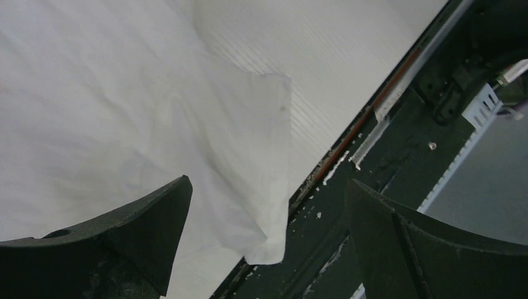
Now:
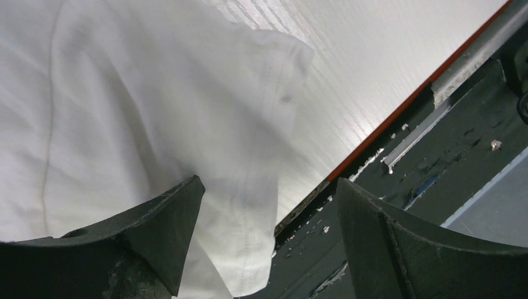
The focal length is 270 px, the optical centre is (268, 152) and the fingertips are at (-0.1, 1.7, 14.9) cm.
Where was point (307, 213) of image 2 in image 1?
[304, 201]
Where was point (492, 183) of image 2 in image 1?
[445, 178]
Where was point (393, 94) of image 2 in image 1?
[346, 114]
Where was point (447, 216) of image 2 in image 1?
[416, 206]
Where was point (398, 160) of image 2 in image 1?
[362, 159]
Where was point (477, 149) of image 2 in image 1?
[420, 150]
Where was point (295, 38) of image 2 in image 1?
[280, 77]
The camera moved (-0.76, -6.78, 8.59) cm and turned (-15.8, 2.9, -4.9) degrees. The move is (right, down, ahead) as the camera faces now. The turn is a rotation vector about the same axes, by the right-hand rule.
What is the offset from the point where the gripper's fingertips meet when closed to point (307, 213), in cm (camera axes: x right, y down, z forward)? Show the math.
In image 1: (304, 201)
Lens distortion: small
Without the rotation = (304, 201) rotated by (15.8, -2.9, 4.9) degrees = (289, 128)
Parallax in y = 128 - 213 = -85 px
Pixels from centre = 128 - 152 = -24 px
Depth = (focal length * move down - pixels from centre * move ahead) / parallax = (270 * (-6.78) - (-24) * 8.59) / (-85) = (-1830.6 - (-206.16)) / (-85) = -1624.44 / (-85) = 19.1 cm
Right of the camera = (x - centre x) * depth / focal length = (307 - 268) * 19.1 / 270 = 2.8 cm
Down from the camera = (y - centre y) * depth / focal length = (213 - 152) * 19.1 / 270 = 4.3 cm
From the fingertips = (right, down, depth) - fingertips = (2.8, 4.3, 19.1) - (-0.1, 1.7, 14.9) = (2.9, 2.6, 4.2) cm
If I closed now, would that point be between the fingertips? no
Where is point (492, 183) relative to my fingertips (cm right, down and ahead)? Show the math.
In image 1: (445, 178)
Lens distortion: small
Without the rotation = (445, 178) rotated by (15.8, -2.9, 4.9) degrees = (427, 118)
Parallax in x = 427 - 492 = -65 px
Pixels from centre = 427 - 268 = 159 px
Depth = (focal length * move right - pixels from centre * move ahead) / parallax = (270 * (-0.76) - 159 * 8.59) / (-65) = (-205.2 - 1365.81) / (-65) = -1571.01 / (-65) = 24.2 cm
Right of the camera ≈ 20.3 cm
Down from the camera ≈ 2.9 cm
From the fingertips = (right, down, depth) - fingertips = (20.3, 2.9, 24.2) - (-0.1, 1.7, 14.9) = (20.4, 1.2, 9.3) cm
If I closed now, would that point be between the fingertips? no
